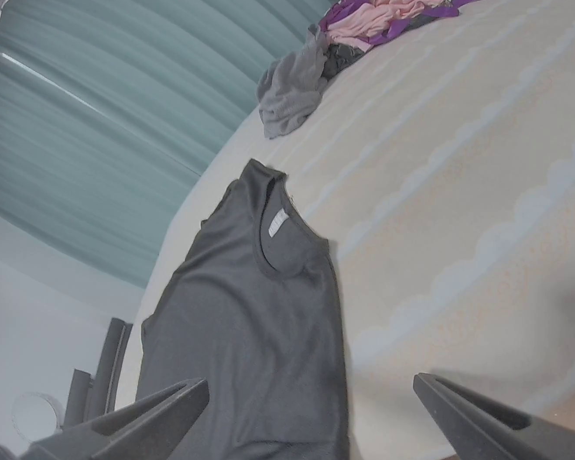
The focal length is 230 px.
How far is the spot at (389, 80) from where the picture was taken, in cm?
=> 25.6
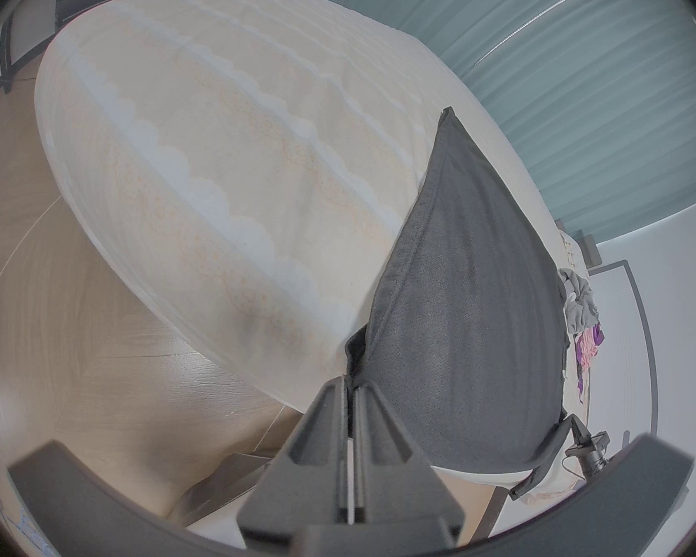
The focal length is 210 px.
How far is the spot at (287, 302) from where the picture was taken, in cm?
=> 9.7
